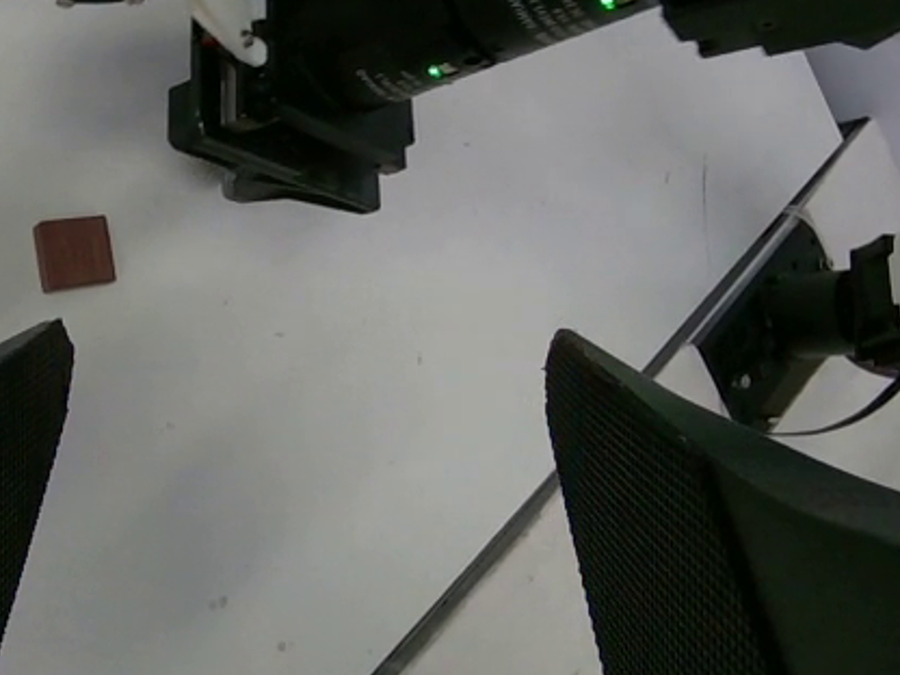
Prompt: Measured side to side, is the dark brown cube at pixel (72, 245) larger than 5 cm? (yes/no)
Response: No.

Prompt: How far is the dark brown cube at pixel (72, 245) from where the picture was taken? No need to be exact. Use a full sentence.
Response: Relative to the camera, the dark brown cube at pixel (72, 245) sits at a depth of 36 cm.

